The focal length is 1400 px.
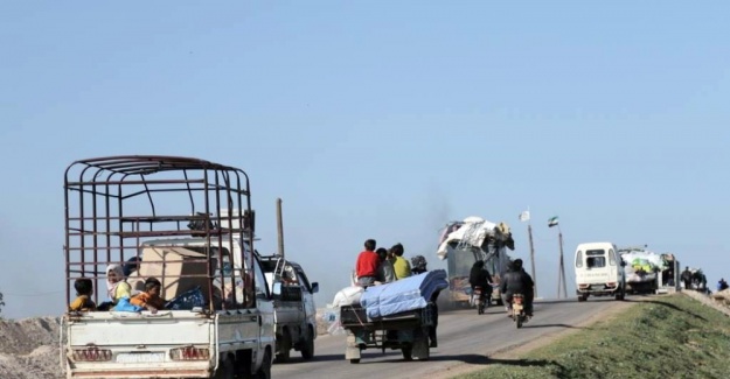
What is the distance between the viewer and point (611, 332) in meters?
35.8

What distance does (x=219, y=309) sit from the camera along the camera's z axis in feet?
56.3

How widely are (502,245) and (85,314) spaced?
131 feet

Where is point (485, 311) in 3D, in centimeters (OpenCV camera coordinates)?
(430, 438, 5012)

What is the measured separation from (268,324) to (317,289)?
999 cm

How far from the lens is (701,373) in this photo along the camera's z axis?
33.8 metres

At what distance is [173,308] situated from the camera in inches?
701

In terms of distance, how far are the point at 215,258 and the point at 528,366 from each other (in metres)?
8.50

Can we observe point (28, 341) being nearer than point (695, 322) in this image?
Yes

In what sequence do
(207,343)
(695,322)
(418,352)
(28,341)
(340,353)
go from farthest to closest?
(695,322)
(28,341)
(340,353)
(418,352)
(207,343)

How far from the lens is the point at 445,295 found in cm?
5531

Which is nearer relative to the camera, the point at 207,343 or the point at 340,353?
the point at 207,343

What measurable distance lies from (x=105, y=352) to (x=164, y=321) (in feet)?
2.69

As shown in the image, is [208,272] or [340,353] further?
[340,353]

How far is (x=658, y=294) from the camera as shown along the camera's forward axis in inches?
2586

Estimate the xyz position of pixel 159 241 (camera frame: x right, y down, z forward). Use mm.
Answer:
(-2820, 721, 19234)

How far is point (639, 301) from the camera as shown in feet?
179

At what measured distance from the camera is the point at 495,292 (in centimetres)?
5403

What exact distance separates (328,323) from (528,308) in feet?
28.2

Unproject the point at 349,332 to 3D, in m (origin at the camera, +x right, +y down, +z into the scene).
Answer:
(-0.28, 2.70, 26.31)

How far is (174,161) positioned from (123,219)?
1410 mm

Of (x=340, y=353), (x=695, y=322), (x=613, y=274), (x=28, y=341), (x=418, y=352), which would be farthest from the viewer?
(x=613, y=274)

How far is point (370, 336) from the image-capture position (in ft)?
85.4
